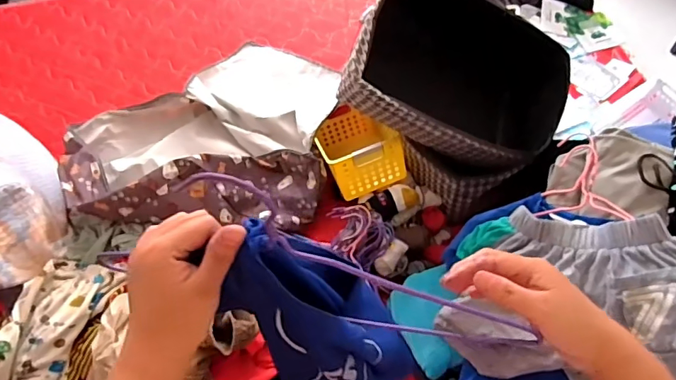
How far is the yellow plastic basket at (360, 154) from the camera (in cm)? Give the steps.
Edge pixels: (342, 107), (384, 190)
Actual size ~ 22.7 cm
Apparent size = sqrt((384 - 342)**2 + (190 - 107)**2) = 93 px
Focal length ~ 480 px
Distance = focal length * actual size / apparent size = 480 * 22.7 / 93 = 117.2 cm
